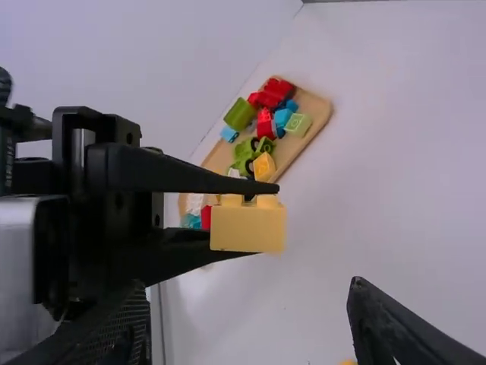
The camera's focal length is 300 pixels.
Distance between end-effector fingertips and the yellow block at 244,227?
1.6 inches
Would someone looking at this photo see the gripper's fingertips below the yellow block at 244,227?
yes
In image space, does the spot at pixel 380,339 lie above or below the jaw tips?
below
